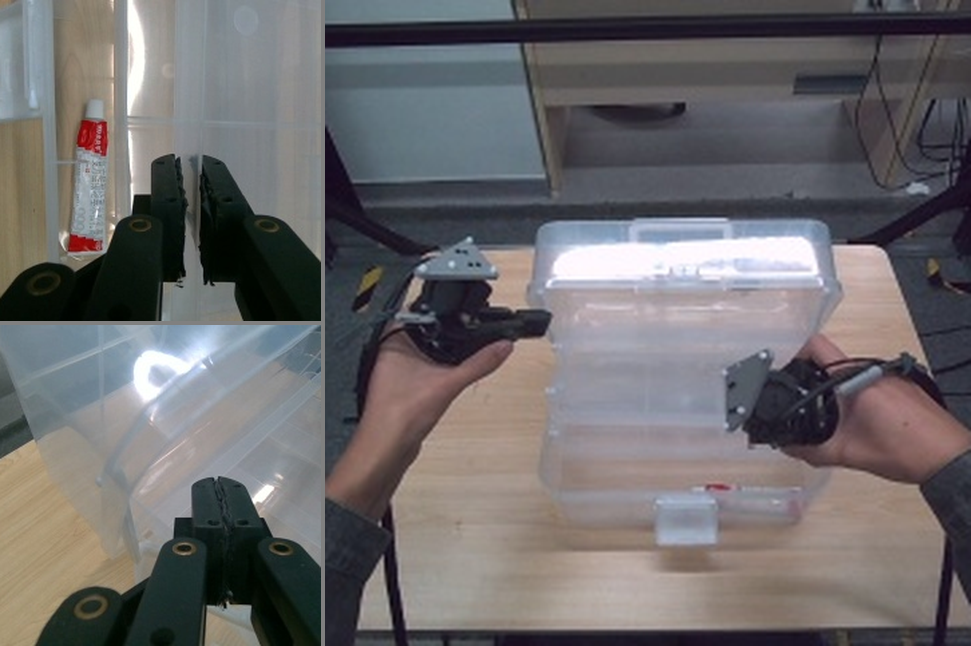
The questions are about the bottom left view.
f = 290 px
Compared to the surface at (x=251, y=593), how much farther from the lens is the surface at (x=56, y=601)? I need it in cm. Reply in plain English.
The difference in camera distance, the surface at (x=56, y=601) minus the surface at (x=251, y=593), is 24.9 cm.
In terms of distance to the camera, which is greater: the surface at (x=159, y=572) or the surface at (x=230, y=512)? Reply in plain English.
For the surface at (x=159, y=572) versus the surface at (x=230, y=512), the deeper object is the surface at (x=230, y=512).
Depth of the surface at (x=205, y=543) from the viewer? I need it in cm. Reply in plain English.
The distance between the lens and the surface at (x=205, y=543) is 8.0 cm.
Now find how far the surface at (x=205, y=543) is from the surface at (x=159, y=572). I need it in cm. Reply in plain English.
A straight line from the surface at (x=159, y=572) to the surface at (x=205, y=543) would be 2.0 cm long.
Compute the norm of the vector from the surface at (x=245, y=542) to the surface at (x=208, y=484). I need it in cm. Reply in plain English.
Measured in 3D, the distance from the surface at (x=245, y=542) to the surface at (x=208, y=484) is 4.2 cm.
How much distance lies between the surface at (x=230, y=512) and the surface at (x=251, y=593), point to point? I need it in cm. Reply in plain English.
The surface at (x=230, y=512) and the surface at (x=251, y=593) are 2.3 cm apart.
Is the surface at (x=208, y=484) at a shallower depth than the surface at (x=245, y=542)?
No.
